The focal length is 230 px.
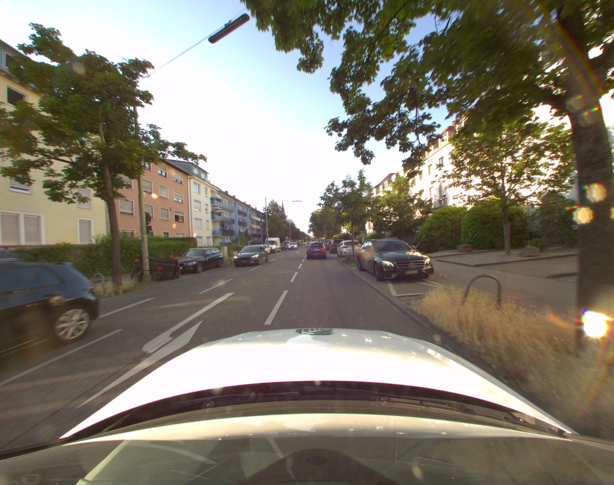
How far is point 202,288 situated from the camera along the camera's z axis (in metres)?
8.38

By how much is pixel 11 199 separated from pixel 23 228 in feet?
6.00

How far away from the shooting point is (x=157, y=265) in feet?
35.3

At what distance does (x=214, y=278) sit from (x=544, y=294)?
37.7 feet

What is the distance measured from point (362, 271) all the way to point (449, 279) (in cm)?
380

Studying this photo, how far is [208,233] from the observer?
1597 inches

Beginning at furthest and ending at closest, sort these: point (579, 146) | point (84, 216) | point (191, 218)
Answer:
point (191, 218) → point (84, 216) → point (579, 146)

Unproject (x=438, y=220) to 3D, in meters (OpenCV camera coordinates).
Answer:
(10.96, -1.73, 19.86)

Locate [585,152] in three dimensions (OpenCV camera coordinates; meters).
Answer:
(2.85, -0.91, 2.39)

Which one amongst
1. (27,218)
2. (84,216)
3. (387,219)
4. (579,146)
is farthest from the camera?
(387,219)

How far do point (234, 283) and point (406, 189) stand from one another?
22061 millimetres

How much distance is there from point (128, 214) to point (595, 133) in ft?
99.5

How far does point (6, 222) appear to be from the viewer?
14184 millimetres

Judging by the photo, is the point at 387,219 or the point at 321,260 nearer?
the point at 321,260

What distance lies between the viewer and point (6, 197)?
14.1m

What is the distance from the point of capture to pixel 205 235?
39248 millimetres

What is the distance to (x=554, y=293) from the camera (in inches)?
208

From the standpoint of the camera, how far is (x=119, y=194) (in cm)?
1001

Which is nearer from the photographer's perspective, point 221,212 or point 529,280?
point 529,280

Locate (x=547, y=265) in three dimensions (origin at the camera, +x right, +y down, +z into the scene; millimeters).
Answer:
(8681, 897, 8445)

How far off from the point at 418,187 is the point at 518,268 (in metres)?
24.7

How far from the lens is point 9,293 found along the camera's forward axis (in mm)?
3302

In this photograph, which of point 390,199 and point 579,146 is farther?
point 390,199
